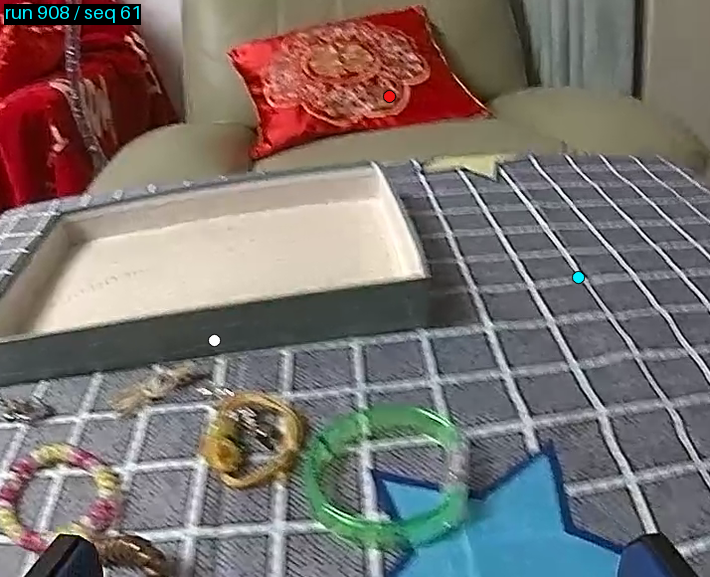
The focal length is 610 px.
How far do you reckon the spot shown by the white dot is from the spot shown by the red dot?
Around 81.0 cm.
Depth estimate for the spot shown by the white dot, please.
Estimated at 34.9 cm.
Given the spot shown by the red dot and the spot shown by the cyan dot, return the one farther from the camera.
The farther one is the spot shown by the red dot.
